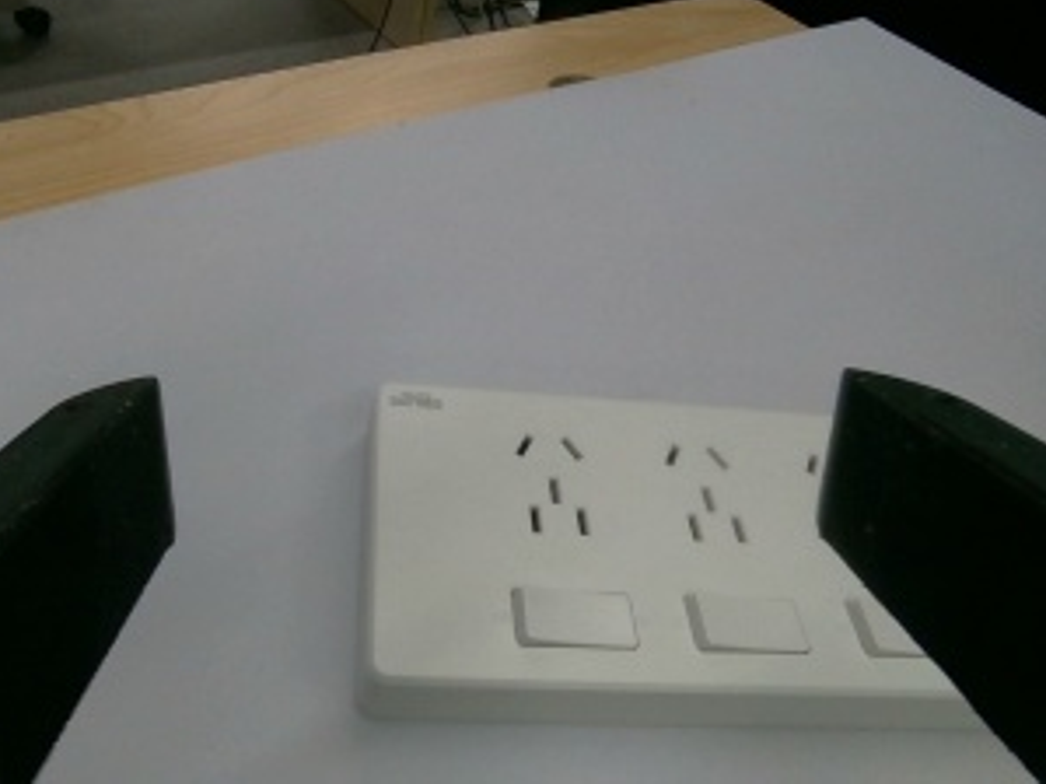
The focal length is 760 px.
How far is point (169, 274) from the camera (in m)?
0.272
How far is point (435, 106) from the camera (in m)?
0.412
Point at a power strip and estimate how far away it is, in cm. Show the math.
Location: (652, 558)
Edge pixels: (665, 722), (680, 408)
Apparent size = sqrt((680 - 665)^2 + (722 - 408)^2) = 314 px
Real size: about 8.8 cm
Distance = focal length * real size / apparent size = 760 * 8.8 / 314 = 21.3 cm
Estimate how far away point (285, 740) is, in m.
0.177
